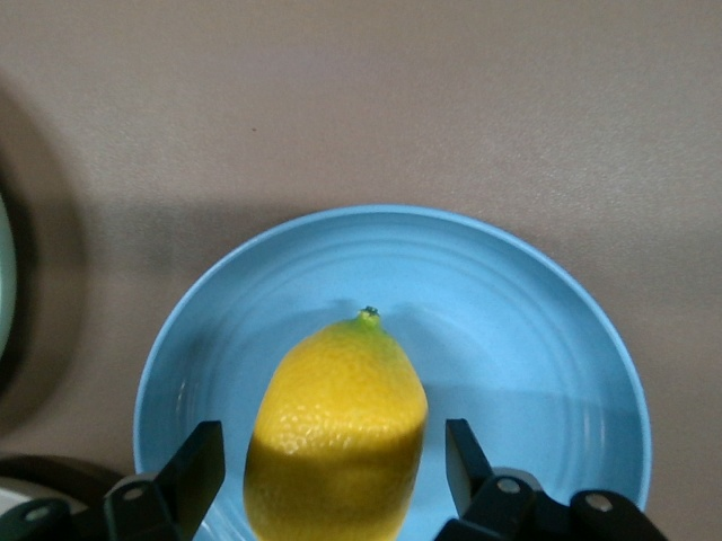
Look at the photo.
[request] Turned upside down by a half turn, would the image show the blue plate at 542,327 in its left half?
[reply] yes
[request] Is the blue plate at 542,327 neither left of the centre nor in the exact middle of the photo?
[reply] yes
